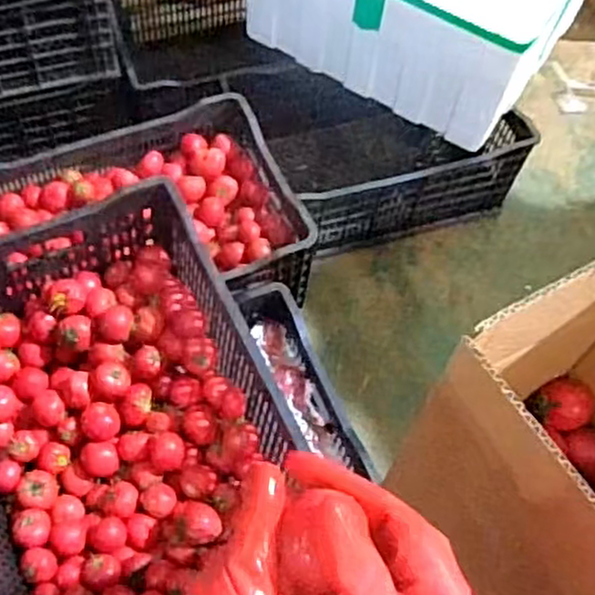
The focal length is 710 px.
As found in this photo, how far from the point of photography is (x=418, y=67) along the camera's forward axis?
4.759ft

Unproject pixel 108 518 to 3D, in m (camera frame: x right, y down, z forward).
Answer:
(-0.244, 0.285, 0.855)

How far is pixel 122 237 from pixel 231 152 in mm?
421

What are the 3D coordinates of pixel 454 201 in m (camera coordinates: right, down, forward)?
(0.318, -0.190, 1.584)

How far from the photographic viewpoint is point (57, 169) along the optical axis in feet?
4.332

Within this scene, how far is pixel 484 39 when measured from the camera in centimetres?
133.0

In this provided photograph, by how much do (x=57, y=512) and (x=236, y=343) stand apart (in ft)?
1.059

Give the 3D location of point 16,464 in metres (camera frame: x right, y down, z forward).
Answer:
(-0.375, 0.223, 0.878)

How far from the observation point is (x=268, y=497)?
0.328 metres

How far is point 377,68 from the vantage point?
1491mm

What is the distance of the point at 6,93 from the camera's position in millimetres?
1511

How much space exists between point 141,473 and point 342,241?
77.6 centimetres

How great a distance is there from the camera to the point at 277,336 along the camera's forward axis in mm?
1150

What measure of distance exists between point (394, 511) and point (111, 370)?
66.4cm

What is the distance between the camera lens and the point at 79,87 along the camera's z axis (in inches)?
62.45

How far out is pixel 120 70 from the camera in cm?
158.2
